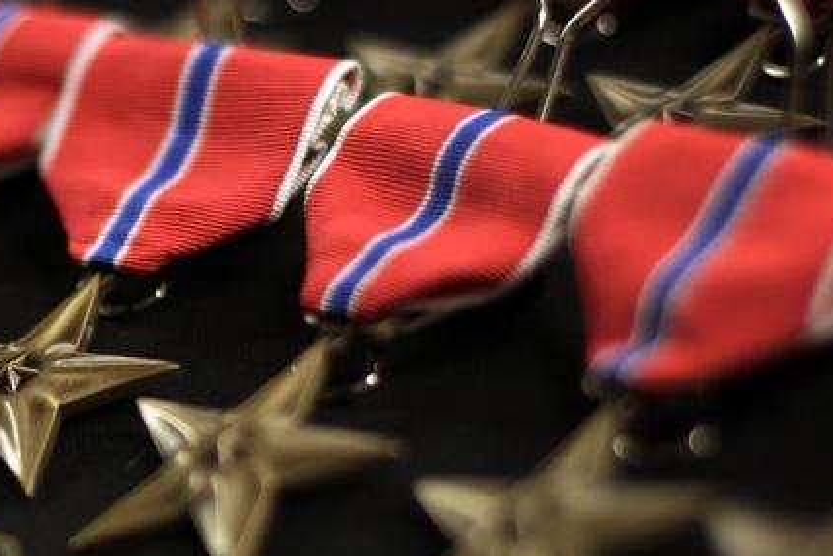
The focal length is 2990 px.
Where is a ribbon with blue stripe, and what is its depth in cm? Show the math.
Position in the image: (693, 254)
Endpoints: (611, 381), (769, 139)
Span in pixels = √((769 − 611)² + (381 − 139)²) = 289 px
Actual span ≈ 3.1 cm
Distance from the camera = focal length × actual span ÷ span in pixels = 2990 × 3.1 ÷ 289 = 32.1 cm
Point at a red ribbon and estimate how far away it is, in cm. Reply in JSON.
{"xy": [724, 254], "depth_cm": 31.6}
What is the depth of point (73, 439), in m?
0.349
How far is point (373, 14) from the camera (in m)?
0.406
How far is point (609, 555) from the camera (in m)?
0.304
